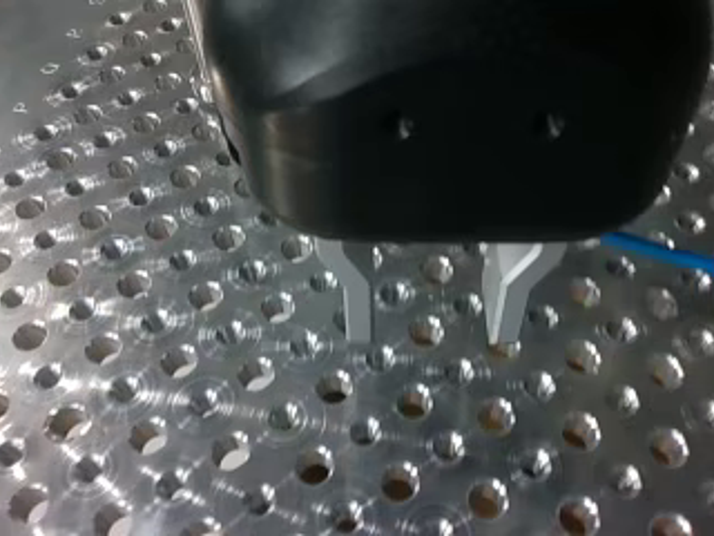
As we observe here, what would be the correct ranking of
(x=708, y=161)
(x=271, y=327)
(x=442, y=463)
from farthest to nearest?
(x=708, y=161), (x=271, y=327), (x=442, y=463)

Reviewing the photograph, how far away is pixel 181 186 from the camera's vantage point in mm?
210

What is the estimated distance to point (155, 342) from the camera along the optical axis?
0.177 m

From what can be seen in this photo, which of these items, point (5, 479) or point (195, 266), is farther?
point (195, 266)

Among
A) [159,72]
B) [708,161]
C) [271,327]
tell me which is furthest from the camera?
[159,72]

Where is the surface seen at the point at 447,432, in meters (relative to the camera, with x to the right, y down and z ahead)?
(0.022, 0.039, 0.160)

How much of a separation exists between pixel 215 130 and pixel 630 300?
0.453 feet

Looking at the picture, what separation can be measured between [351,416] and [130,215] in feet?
0.301

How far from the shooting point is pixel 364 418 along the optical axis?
163mm

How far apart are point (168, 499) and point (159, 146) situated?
11.4 centimetres

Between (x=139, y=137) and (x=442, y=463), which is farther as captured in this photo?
(x=139, y=137)

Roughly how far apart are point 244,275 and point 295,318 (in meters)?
0.021

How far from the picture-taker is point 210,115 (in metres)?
0.226

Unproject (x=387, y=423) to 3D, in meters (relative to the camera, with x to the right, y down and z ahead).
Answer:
(0.007, 0.037, 0.162)

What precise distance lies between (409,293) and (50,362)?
3.69 inches

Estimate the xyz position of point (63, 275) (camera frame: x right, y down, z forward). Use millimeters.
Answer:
(-81, 2, 191)

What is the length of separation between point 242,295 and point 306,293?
17 mm

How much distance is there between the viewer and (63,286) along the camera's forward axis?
18.9 centimetres

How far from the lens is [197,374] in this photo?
17.1 centimetres

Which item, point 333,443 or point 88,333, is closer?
point 333,443

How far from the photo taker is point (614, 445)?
15.6 centimetres

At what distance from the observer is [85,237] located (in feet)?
0.650

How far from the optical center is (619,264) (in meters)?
0.187
